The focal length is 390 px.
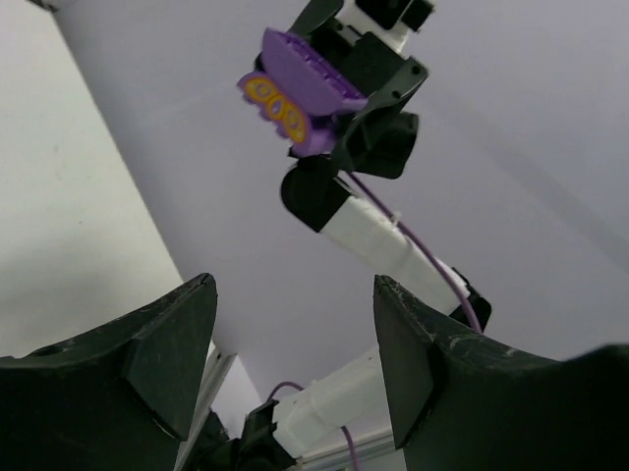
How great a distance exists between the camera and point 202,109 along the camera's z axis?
734 mm

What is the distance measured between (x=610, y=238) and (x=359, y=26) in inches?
24.67

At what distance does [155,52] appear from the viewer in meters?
0.718

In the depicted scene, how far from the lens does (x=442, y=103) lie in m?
0.646

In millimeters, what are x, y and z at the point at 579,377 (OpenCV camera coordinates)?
(29, 14, 40)

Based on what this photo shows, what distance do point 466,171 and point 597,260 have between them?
0.284m

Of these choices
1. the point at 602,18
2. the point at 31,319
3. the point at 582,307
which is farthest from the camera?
the point at 582,307

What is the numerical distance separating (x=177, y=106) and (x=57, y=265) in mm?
404

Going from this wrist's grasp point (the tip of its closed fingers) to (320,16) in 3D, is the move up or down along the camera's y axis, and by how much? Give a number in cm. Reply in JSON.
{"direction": "up", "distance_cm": 18.2}

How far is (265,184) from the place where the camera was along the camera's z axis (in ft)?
2.485

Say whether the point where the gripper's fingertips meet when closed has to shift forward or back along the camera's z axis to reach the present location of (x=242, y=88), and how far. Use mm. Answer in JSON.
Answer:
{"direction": "forward", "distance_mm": 80}

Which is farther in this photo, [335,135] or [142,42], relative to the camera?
[142,42]

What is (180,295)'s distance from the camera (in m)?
0.116

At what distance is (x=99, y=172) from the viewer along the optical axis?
0.612m

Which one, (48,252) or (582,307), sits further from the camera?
(582,307)

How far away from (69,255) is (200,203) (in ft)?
1.038

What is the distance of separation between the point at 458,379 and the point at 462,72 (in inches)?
27.04

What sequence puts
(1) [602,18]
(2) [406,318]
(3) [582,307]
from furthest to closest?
(3) [582,307] > (1) [602,18] > (2) [406,318]

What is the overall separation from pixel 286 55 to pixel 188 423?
182 millimetres

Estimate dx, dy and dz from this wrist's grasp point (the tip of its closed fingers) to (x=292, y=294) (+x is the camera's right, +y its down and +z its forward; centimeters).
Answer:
(-2.5, 9.8, 64.8)

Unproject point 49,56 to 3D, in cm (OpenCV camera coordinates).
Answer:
(-40.6, -28.8, 60.1)

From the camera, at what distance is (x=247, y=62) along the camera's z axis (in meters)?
0.716

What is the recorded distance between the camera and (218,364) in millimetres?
773

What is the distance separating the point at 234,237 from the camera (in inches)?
30.66

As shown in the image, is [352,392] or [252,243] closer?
[352,392]

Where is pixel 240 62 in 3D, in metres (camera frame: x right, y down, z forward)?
(-0.125, -0.331, 0.716)

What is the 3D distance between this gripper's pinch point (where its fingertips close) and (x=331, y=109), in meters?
0.103
